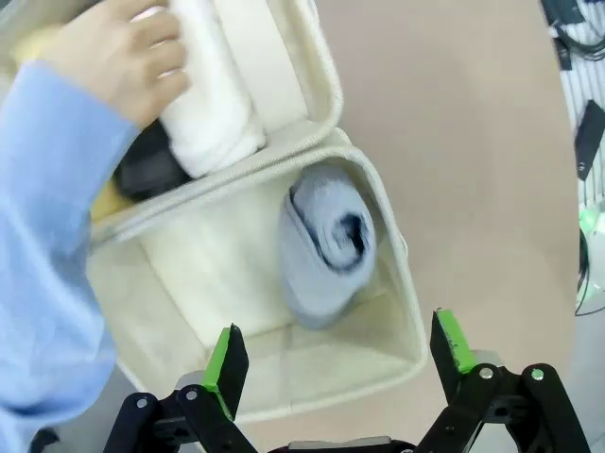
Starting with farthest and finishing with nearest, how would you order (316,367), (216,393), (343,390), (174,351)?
(174,351) → (316,367) → (343,390) → (216,393)

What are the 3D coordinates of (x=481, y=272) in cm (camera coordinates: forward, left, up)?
(40.3, -23.5, -5.4)

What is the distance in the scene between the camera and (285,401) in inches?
12.23

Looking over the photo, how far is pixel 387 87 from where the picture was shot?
32.6 cm

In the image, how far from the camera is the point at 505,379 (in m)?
0.086

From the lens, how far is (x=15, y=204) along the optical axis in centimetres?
12.6

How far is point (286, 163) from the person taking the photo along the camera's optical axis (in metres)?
0.217

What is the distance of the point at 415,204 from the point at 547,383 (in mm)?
309

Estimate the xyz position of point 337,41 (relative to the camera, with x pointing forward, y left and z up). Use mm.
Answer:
(309, -37, 191)

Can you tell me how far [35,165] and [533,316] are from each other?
0.597 metres

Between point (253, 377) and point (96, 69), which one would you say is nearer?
point (96, 69)

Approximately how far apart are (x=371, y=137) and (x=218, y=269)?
22.9cm

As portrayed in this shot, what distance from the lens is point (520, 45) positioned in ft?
0.982

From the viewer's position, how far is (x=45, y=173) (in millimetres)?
137

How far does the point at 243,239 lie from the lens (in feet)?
1.253

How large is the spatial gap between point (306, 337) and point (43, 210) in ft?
1.028

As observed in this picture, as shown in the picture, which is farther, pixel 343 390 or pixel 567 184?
pixel 567 184

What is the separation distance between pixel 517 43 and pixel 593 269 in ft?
1.643

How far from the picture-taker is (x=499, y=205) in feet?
1.215

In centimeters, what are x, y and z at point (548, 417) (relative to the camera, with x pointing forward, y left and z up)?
(6.5, -6.7, -5.1)

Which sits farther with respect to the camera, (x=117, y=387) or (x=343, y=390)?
(x=117, y=387)

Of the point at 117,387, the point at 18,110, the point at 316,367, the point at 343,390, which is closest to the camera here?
the point at 18,110

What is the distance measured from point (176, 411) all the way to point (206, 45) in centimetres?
25.1
